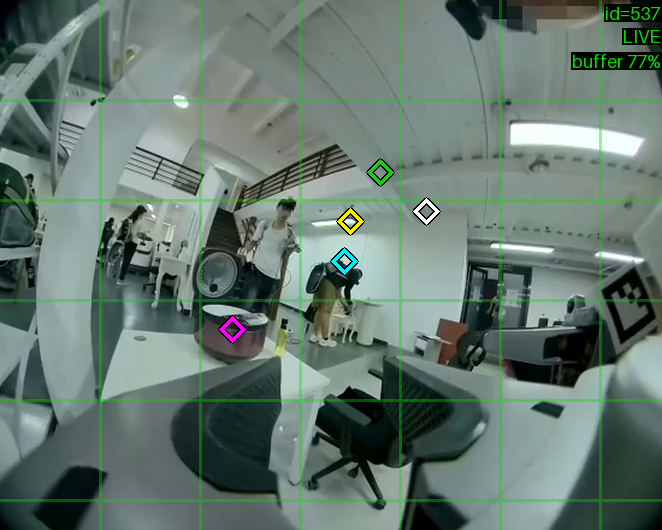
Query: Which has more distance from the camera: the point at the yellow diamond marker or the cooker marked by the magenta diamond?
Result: point at the yellow diamond marker
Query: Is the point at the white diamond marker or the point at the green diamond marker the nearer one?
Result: point at the green diamond marker
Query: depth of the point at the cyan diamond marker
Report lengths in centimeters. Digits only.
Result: 402
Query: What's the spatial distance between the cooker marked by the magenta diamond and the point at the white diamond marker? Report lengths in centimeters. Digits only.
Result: 355
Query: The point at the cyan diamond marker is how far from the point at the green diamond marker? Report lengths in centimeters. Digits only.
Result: 226
